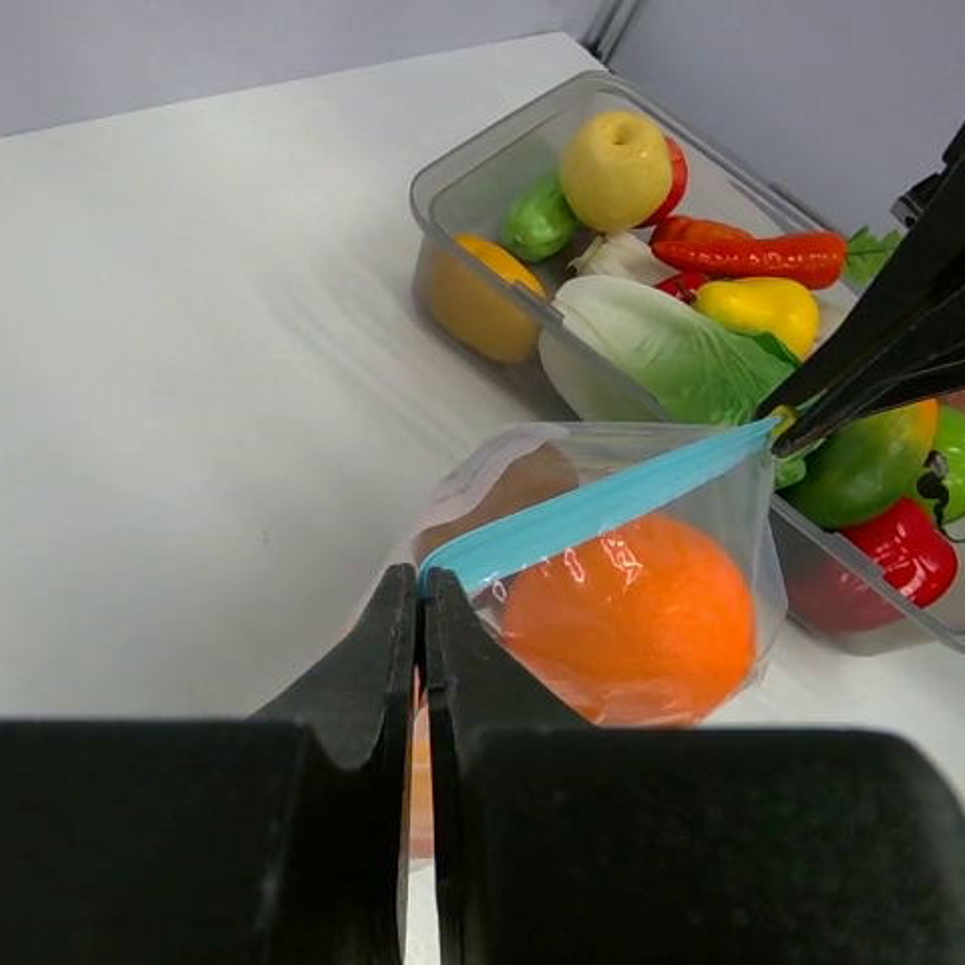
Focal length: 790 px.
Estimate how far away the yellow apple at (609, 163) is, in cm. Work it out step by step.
Physical span ≈ 7.5 cm
Edge pixels: (576, 130), (656, 210)
Span in pixels = √((656 - 576)² + (210 - 130)²) = 113 px
Depth = focal length × physical span / span in pixels = 790 × 7.5 / 113 = 52.4 cm
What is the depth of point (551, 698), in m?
0.09
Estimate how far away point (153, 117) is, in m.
0.53
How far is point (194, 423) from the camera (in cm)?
41.7
